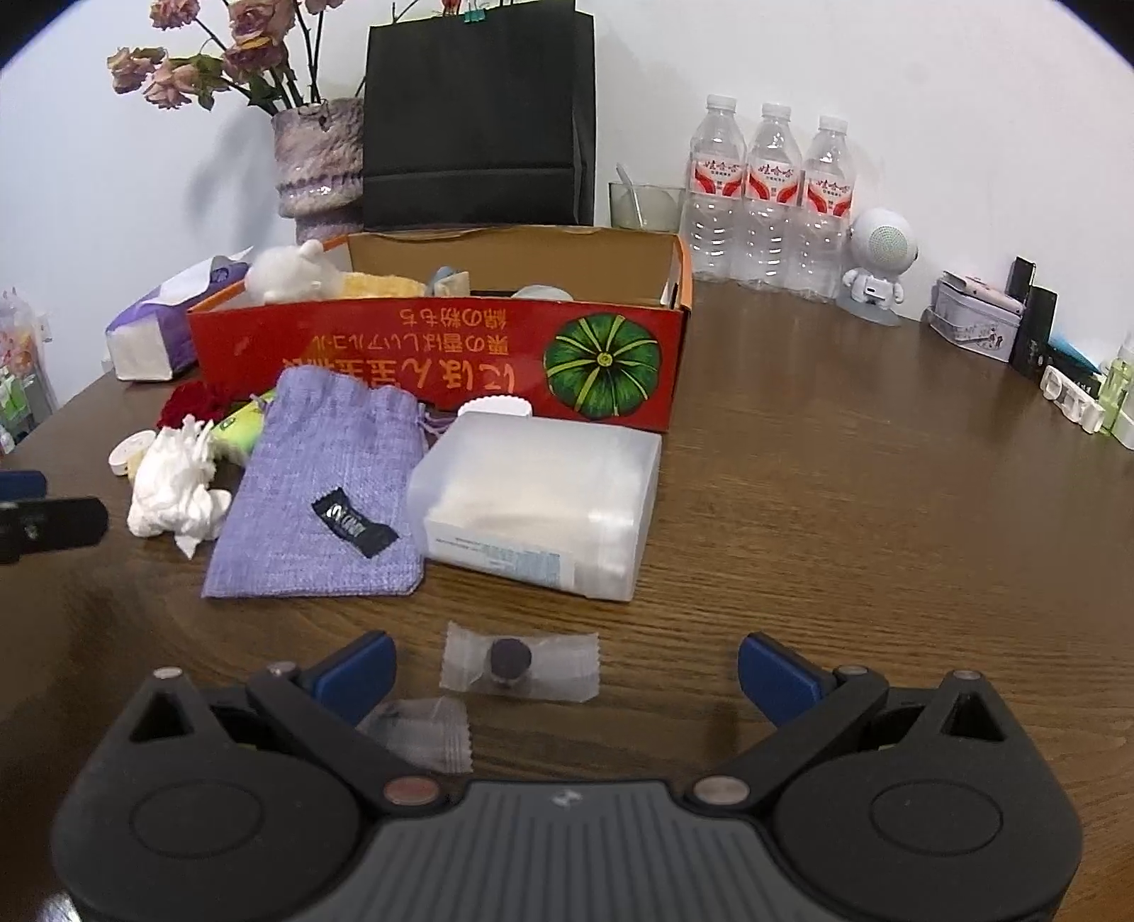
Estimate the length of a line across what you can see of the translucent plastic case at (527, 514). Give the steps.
True span ~ 6.4 cm
Opposite edges: (515, 580), (546, 418)
Span in pixels = sqrt((546 - 515)**2 + (580 - 418)**2) = 165 px
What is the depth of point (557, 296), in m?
0.322
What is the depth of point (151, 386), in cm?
36.1
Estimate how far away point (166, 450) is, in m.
0.209
